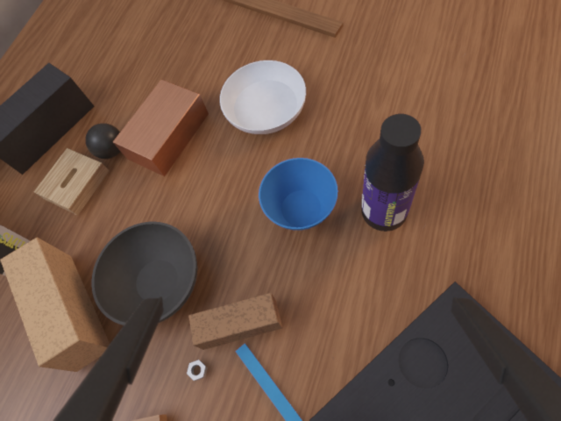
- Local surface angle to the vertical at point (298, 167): 20 deg
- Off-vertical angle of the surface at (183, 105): 89 deg
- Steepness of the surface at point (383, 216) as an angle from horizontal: 90 deg
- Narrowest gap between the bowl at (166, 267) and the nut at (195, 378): 4.7cm
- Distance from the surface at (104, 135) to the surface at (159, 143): 7.0cm
